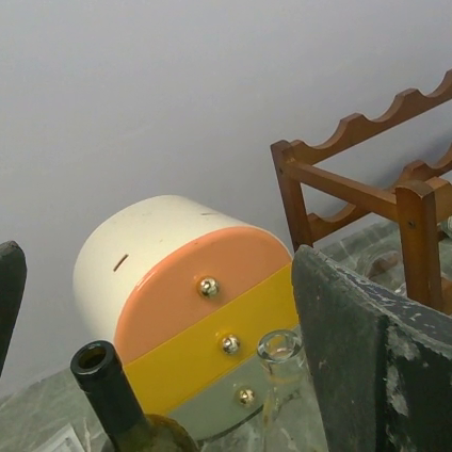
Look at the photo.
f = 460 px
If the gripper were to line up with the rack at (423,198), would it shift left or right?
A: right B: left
A
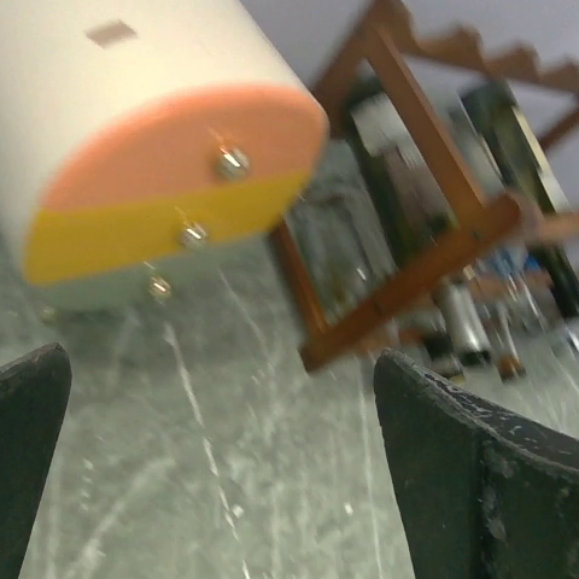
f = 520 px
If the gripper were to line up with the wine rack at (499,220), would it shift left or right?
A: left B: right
B
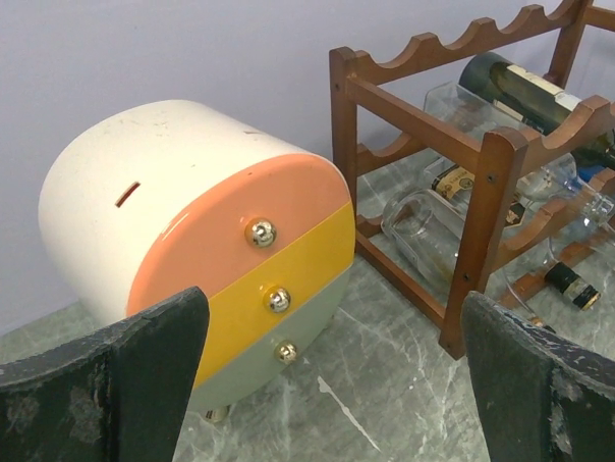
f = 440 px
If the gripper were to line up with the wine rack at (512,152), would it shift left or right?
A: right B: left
A
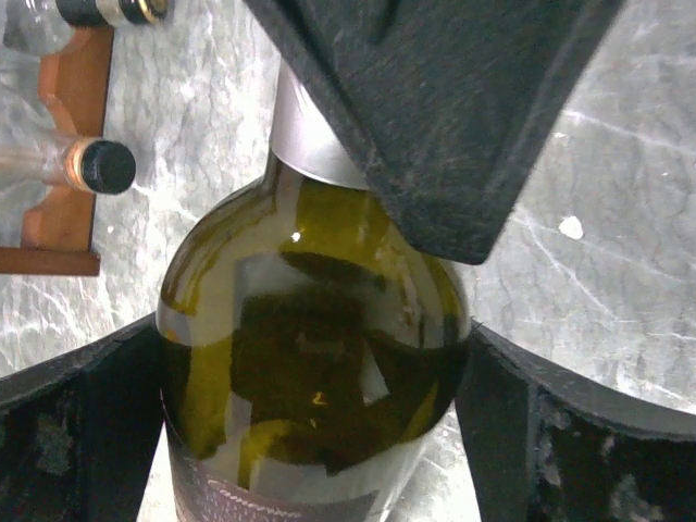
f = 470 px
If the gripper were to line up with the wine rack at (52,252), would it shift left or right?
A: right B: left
B
